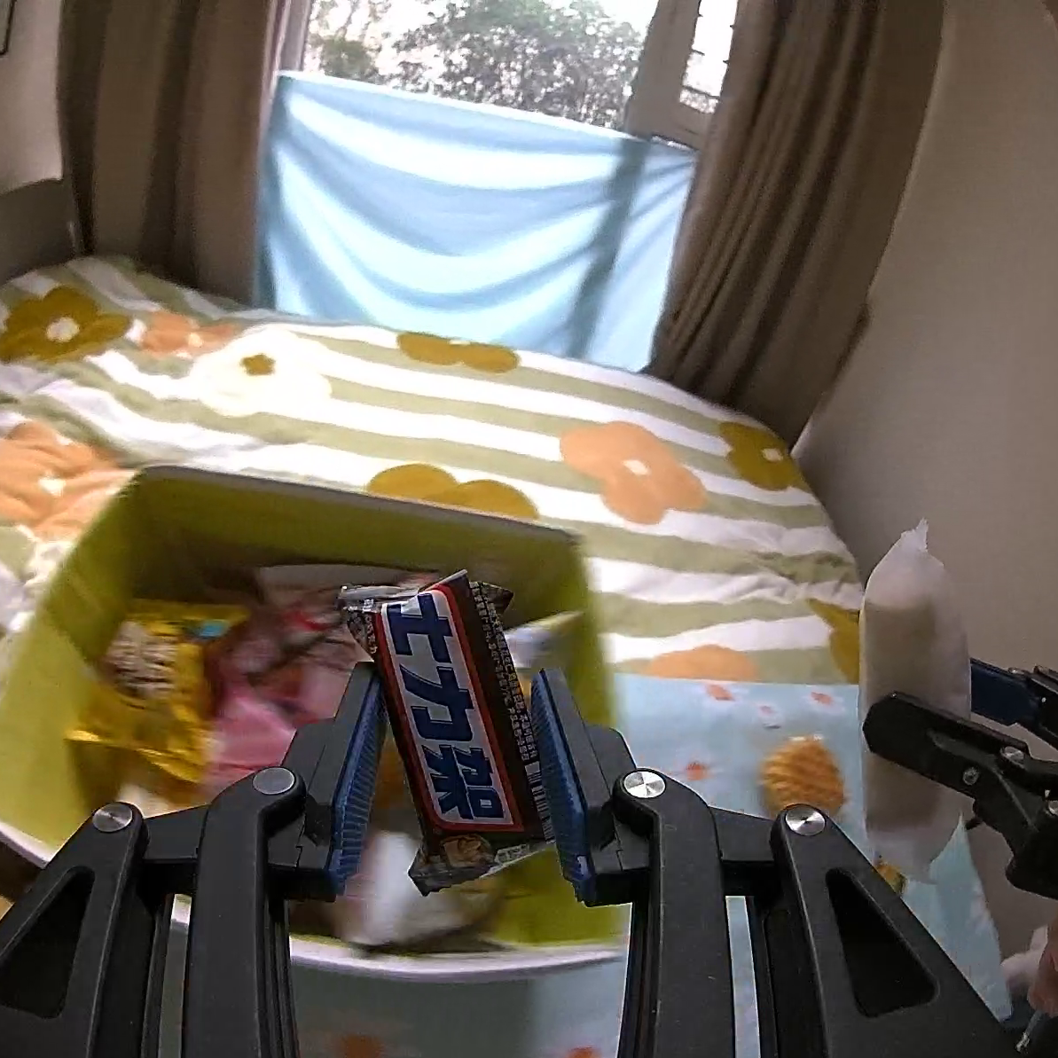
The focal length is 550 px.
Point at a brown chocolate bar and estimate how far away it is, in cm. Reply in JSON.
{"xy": [458, 710], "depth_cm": 11.6}
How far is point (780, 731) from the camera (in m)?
0.45
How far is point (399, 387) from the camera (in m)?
1.11
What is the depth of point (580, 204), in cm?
123.1
